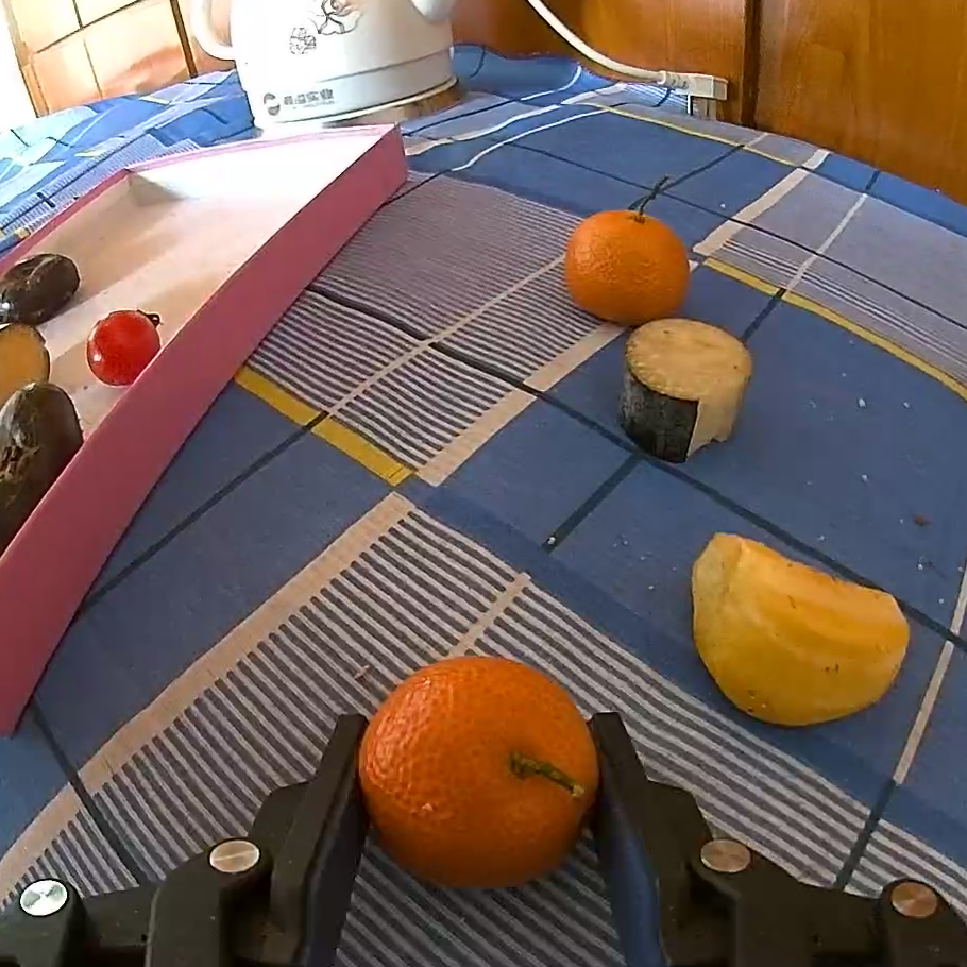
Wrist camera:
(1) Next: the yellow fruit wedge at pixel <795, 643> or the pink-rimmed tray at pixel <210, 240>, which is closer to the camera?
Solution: The yellow fruit wedge.
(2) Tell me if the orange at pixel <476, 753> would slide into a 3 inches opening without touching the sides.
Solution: Yes.
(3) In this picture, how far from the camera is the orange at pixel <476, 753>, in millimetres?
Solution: Roughly 91 millimetres.
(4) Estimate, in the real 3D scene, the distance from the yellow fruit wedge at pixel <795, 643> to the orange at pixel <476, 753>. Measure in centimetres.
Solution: Roughly 6.2 centimetres.
